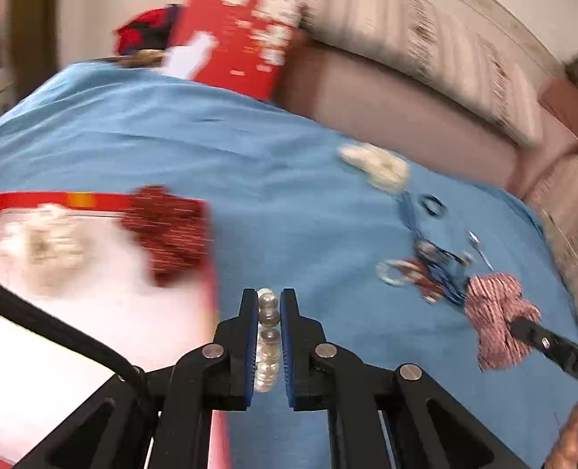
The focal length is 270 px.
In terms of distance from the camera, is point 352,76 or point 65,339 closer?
point 65,339

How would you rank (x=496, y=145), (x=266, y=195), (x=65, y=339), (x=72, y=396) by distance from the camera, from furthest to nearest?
(x=496, y=145), (x=266, y=195), (x=72, y=396), (x=65, y=339)

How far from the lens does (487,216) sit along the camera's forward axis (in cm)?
49.8

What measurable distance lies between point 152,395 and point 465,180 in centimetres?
76.6

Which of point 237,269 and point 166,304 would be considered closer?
point 166,304

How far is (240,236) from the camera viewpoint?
0.270 m

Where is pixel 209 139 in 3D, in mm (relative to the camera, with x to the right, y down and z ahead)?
(-114, -138, 367)

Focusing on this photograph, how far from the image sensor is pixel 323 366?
7.3cm

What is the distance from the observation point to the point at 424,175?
1.704 ft

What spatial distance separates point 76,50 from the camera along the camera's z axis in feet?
1.963

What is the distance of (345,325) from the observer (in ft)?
0.785

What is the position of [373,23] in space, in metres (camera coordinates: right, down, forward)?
(0.175, -0.407, 0.395)

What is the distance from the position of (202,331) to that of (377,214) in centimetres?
27.2

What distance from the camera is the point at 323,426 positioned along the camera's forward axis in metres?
0.170

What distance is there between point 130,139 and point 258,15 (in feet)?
1.095

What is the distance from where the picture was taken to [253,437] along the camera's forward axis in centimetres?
15.4

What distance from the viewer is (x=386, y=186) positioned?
411 mm

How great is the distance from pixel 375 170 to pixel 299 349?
37.1 centimetres

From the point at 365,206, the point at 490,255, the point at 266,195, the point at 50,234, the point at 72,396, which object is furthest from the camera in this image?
the point at 490,255

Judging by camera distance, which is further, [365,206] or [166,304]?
[365,206]

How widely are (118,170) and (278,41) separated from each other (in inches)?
14.57

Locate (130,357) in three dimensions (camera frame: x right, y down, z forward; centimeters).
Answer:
(-11.2, 9.0, 15.8)

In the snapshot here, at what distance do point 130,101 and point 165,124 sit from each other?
0.109 metres
